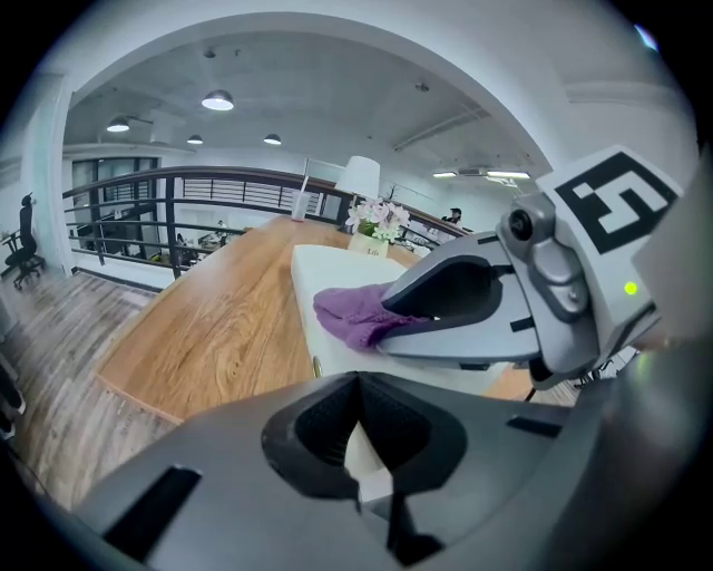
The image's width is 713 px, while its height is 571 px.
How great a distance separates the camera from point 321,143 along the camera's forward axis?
12.881 feet

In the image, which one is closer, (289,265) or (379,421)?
(379,421)

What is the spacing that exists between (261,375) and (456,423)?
17.3cm

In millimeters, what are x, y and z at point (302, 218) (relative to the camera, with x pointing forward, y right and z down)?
(776, -262, -341)

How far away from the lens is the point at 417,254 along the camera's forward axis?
34.15 inches

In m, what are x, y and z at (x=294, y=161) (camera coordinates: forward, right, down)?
(4.116, -1.792, -3.711)

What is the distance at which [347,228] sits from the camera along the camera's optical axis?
2.706ft

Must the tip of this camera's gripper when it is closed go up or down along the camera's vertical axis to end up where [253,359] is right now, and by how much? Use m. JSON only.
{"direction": "down", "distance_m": 0.025}

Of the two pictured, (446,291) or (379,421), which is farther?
(446,291)

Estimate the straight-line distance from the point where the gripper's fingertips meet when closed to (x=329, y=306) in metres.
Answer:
0.05

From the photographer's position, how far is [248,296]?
0.785 ft

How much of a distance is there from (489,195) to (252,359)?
20.276 ft

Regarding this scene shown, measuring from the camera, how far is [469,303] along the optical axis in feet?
0.39

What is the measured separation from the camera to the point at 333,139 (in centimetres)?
390.6

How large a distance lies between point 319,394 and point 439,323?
3.12 inches

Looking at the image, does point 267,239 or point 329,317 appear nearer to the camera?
point 329,317

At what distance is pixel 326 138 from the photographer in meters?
3.86

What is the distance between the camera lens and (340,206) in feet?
3.06

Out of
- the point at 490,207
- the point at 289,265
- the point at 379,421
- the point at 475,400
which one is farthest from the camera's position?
the point at 490,207

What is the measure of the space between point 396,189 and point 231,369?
19.341 ft

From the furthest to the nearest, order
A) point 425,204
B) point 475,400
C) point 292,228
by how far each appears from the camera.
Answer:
point 425,204 > point 292,228 > point 475,400

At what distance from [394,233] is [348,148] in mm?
5377

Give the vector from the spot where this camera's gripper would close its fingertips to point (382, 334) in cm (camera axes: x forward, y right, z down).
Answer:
(0.6, 1.1, -2.0)

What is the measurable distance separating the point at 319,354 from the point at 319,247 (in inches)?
8.91

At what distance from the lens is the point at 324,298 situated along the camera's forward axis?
0.14 meters

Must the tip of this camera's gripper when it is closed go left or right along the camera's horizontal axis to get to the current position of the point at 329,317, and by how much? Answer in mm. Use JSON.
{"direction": "left", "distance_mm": 30}

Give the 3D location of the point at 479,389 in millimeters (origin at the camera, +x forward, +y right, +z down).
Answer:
(138, 131, 109)
